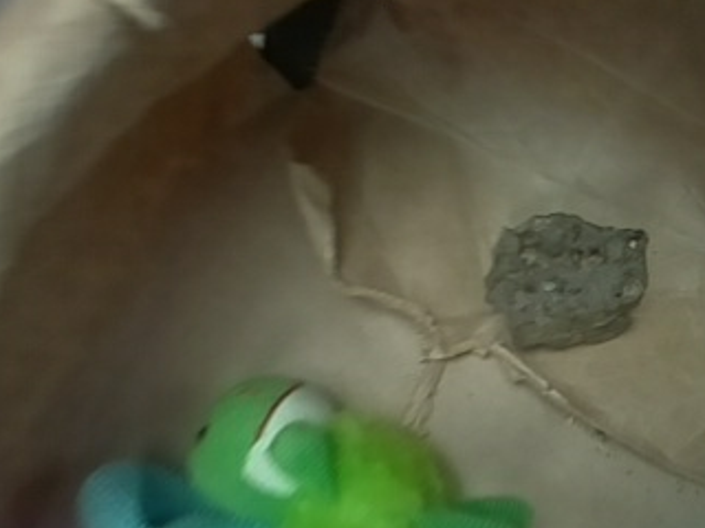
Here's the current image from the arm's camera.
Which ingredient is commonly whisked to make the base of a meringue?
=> Egg whites.
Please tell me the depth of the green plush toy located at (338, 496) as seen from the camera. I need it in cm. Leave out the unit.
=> 15.4
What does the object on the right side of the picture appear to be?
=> A rough grey rock.
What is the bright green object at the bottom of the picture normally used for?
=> Play, as a toy.
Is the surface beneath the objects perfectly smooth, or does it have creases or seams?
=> It has creases or seams.
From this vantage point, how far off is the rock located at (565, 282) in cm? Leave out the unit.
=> 18.0
